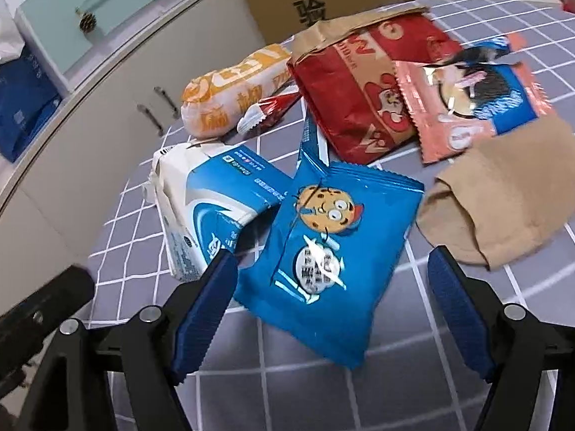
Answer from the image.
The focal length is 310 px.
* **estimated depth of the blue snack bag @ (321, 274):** 12 cm
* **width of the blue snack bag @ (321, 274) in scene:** 6 cm
